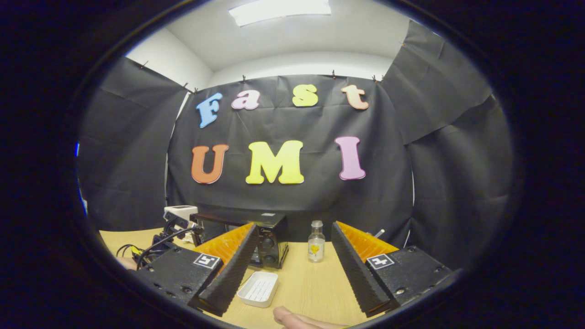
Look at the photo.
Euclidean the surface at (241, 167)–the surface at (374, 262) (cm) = 92.2
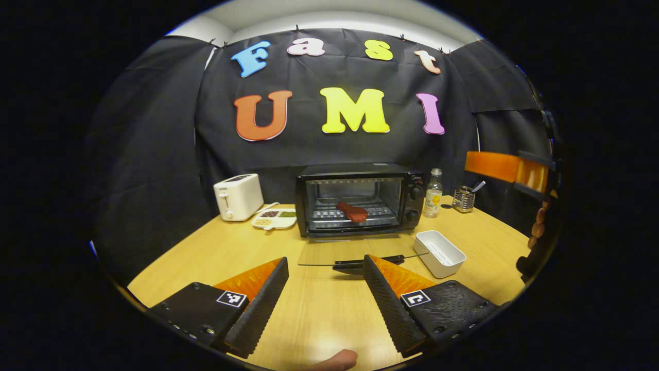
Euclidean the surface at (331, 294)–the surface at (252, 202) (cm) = 49.9
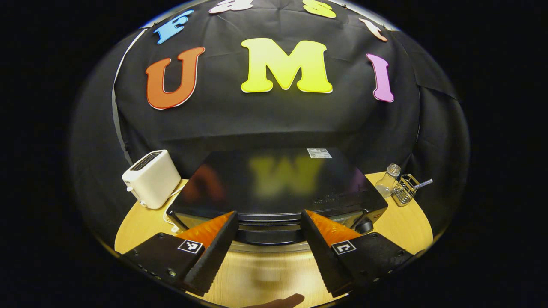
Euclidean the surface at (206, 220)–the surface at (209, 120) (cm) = 42.5
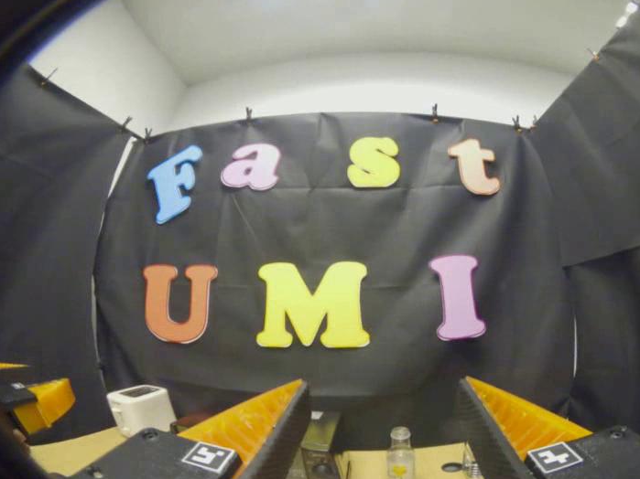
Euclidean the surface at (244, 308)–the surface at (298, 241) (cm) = 31.2
